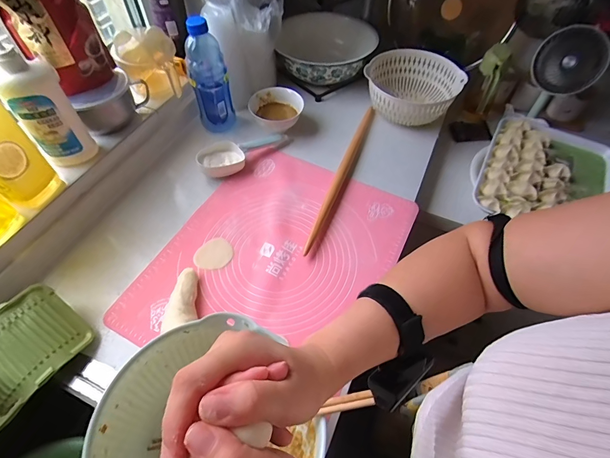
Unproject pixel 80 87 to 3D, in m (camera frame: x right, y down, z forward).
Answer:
(-0.428, -0.269, 0.664)

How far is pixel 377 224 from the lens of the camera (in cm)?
70.2

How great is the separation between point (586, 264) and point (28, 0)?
2.593ft

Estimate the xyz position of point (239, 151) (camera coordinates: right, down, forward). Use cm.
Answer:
(-14.6, -17.3, 77.6)

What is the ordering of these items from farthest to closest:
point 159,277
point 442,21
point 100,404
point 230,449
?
point 442,21
point 159,277
point 100,404
point 230,449

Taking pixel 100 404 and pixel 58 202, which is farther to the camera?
pixel 58 202

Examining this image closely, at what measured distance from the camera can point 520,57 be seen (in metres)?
0.950

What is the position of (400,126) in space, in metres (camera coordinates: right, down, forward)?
(0.239, -0.256, 0.870)

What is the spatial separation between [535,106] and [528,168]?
0.923 feet

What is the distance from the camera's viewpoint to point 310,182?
76.4 centimetres

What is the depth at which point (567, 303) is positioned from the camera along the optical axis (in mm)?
273

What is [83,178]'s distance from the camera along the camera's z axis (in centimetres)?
67.7

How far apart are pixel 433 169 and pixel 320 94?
0.398 m

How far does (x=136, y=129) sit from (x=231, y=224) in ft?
1.059

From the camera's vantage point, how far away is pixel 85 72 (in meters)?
0.647

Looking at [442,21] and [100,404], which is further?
[442,21]

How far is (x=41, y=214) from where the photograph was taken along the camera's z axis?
0.614m

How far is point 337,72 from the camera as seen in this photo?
89.4 centimetres

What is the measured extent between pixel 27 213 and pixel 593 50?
114.8 cm

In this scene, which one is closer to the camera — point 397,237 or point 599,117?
point 397,237

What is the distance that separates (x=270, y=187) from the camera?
0.755m

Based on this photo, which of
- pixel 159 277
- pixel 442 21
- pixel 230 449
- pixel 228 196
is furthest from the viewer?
pixel 442 21

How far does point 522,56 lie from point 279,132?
709 mm
